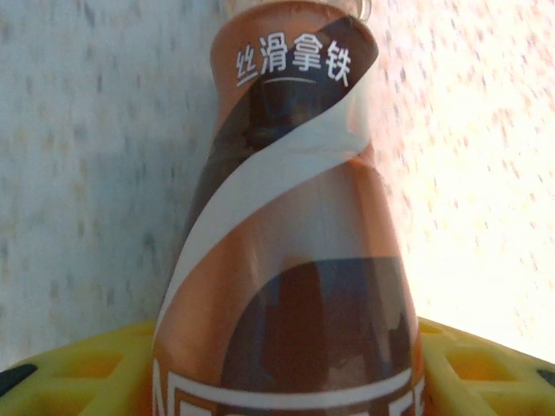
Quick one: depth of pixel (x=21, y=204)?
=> Estimated at 83 mm.
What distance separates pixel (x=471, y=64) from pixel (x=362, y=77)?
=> ~80 mm
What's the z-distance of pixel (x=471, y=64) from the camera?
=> 128 mm, roughly.
